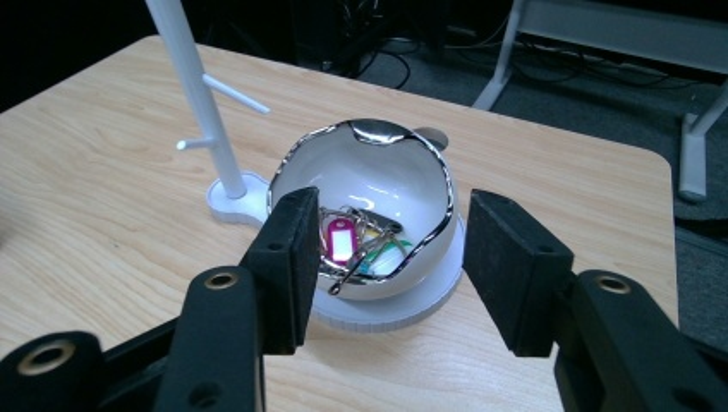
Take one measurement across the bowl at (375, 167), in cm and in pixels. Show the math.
True span ≈ 13.3 cm
Edges: (319, 130), (419, 282)
Apparent span = √((419 - 319)² + (282 - 130)²) = 182 px
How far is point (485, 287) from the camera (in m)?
0.10
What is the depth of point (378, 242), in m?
0.30
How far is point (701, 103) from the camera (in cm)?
149.0
